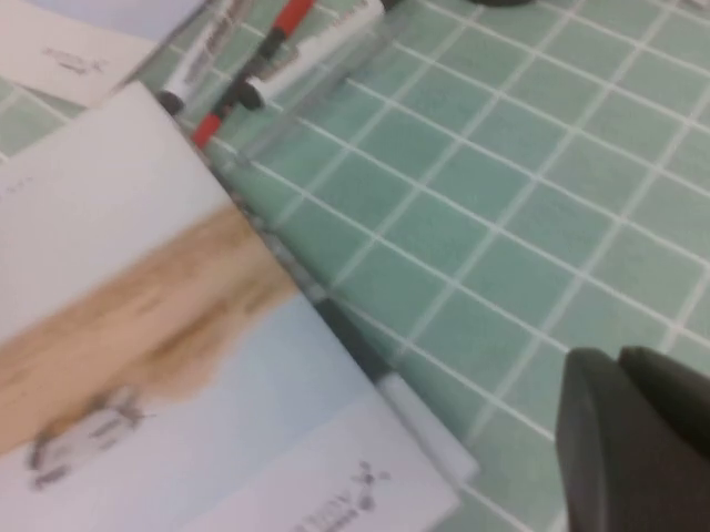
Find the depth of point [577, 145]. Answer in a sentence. In camera coordinates, point [577, 145] has a depth of 14.7 in.
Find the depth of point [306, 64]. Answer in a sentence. In camera coordinates, point [306, 64] has a depth of 15.9 in.
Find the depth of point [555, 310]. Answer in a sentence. In camera coordinates, point [555, 310] has a depth of 12.7 in.
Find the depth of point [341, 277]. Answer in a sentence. In camera coordinates, point [341, 277] has a depth of 13.4 in.
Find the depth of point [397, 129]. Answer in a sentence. In camera coordinates, point [397, 129] has a depth of 15.3 in.
